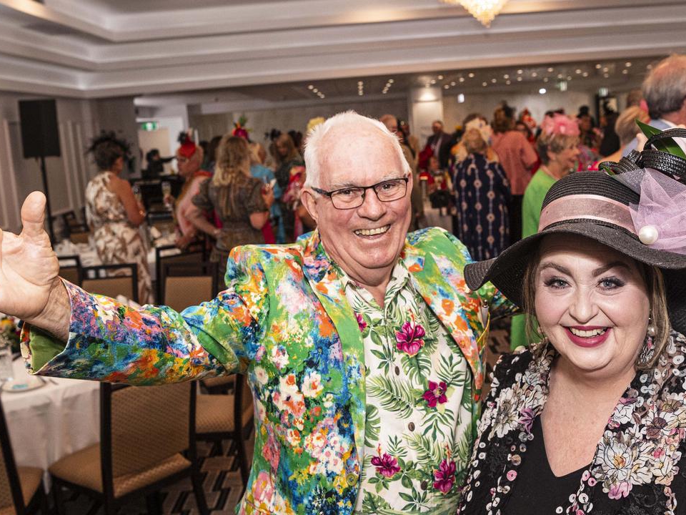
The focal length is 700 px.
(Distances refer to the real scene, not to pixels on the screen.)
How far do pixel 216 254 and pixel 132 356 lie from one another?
15.4 ft

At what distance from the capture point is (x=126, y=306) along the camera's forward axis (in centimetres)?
133

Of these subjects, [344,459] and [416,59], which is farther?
[416,59]

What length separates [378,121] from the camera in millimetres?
1571

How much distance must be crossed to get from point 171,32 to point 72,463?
701 centimetres

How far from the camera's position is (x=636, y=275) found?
1213mm

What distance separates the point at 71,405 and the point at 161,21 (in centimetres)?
696

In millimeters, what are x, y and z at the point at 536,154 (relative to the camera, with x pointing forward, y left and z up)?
(8073, -2249, 1201)

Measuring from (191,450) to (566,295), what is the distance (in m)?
2.34

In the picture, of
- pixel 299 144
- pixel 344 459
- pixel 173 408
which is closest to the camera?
pixel 344 459

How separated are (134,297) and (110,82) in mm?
6816

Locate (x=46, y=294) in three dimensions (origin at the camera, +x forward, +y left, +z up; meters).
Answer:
(1.10, 0.46, -0.06)

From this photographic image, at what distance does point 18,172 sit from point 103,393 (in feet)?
25.0

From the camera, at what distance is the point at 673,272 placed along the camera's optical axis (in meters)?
1.26

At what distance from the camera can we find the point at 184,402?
9.89ft

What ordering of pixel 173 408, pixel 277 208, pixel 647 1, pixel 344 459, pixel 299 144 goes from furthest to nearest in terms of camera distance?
pixel 299 144 > pixel 647 1 > pixel 277 208 > pixel 173 408 > pixel 344 459

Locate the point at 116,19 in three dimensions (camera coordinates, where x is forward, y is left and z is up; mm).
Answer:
(8810, 2814, 2952)

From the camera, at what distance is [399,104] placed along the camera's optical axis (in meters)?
22.8

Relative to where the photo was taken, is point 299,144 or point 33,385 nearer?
point 33,385

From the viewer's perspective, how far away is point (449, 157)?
37.7ft

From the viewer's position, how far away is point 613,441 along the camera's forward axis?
1188mm

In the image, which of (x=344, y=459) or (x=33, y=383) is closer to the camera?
(x=344, y=459)

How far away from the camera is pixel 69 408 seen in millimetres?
3133
